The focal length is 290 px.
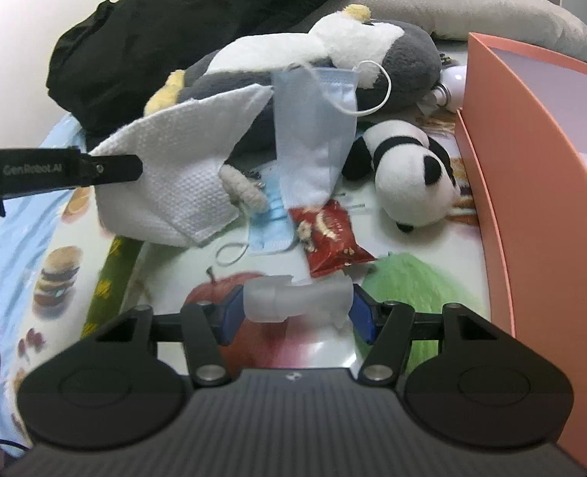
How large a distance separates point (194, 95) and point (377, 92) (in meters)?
0.172

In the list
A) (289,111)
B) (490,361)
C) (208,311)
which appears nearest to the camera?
(490,361)

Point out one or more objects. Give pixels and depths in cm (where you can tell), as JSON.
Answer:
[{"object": "penguin", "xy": [318, 58], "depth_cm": 23.3}, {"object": "red snack packet", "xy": [331, 240], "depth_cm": 19.1}, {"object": "panda", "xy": [410, 177], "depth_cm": 16.6}, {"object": "sheet", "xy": [49, 230]}, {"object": "clear plastic wad", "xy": [295, 302]}, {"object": "orange box", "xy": [521, 200], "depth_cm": 12.6}]

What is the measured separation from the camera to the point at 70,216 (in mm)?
317

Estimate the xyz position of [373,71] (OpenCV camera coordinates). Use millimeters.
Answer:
(75, -156, 226)

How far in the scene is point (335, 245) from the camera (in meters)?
0.188

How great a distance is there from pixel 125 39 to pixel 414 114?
467mm

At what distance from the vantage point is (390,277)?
192 millimetres

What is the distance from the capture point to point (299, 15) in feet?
1.062

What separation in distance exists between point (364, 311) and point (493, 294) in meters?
0.118

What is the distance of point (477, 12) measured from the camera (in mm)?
308

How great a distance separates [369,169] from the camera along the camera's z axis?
0.766ft

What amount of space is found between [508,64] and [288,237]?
0.266 m

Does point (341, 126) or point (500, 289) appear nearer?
point (500, 289)

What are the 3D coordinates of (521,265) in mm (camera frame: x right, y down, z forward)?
(129, 17, 123)

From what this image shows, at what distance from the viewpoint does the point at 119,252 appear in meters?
0.210

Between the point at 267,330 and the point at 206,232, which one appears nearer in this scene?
the point at 267,330

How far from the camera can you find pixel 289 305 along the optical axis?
13.1 centimetres
